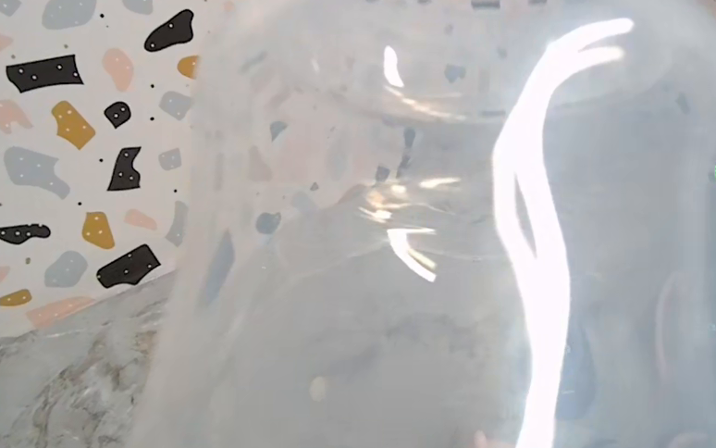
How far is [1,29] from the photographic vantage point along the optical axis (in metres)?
0.492

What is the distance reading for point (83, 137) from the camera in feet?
1.826

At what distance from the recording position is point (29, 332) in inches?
23.01

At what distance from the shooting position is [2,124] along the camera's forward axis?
1.699 feet

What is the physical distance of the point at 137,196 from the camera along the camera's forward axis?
1.982 ft

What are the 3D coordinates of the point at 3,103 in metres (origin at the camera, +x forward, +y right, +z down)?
(0.513, -0.279, -0.089)

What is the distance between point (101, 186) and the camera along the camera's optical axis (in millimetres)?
582

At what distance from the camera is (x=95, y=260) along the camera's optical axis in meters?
0.605

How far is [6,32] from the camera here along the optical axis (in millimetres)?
495

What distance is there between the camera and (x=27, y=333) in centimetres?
58.4

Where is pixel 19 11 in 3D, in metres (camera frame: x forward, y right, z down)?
(0.494, -0.256, -0.151)

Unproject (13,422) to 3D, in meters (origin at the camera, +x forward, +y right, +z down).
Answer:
(0.504, -0.267, 0.145)
